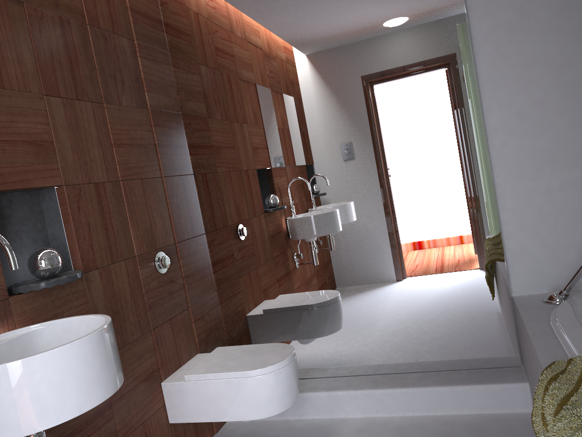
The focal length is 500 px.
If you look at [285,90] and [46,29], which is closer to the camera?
[46,29]

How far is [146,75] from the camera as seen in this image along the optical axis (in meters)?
2.36

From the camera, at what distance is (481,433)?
2037mm

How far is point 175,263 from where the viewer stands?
236 cm

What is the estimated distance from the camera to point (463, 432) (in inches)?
81.4

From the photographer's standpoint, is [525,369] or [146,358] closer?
[146,358]

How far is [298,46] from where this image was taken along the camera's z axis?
2.40 metres

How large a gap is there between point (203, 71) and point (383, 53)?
0.91 metres

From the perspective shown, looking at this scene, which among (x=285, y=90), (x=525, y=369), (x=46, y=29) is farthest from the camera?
(x=285, y=90)

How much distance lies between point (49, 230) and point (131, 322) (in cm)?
47

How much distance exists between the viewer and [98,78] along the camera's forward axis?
6.70ft

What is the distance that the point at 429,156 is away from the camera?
7.48ft

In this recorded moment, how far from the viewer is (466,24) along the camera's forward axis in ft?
7.11

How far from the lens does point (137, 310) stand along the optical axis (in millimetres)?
2046

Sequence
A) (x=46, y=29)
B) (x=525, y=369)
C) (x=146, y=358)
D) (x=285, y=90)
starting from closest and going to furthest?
(x=46, y=29) → (x=146, y=358) → (x=525, y=369) → (x=285, y=90)

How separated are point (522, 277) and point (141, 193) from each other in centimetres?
172

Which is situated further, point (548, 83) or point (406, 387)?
point (406, 387)

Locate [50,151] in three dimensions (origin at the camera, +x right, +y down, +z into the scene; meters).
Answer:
(-0.83, -0.23, 1.74)

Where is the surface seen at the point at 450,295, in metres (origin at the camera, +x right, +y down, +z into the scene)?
(0.74, 0.35, 2.33)

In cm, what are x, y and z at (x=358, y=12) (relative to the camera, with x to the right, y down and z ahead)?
(31, -94, 229)

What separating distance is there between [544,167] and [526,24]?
604 mm

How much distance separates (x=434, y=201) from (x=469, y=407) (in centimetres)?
92

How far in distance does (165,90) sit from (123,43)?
12.6 inches
